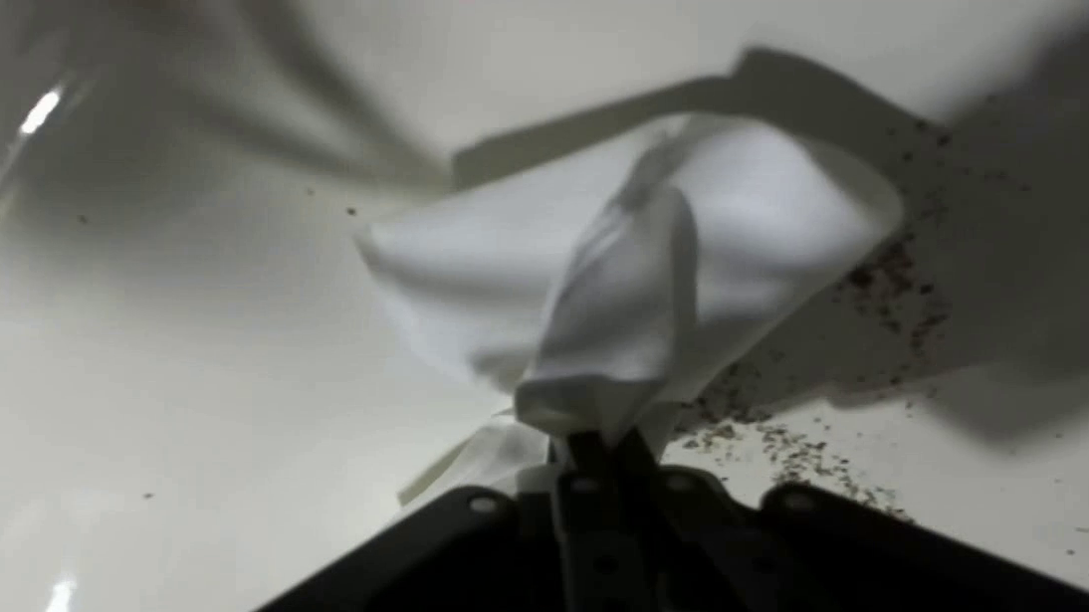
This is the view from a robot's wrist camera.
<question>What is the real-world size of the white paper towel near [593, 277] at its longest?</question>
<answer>9.5 cm</answer>
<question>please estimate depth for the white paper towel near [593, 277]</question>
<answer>13.1 cm</answer>
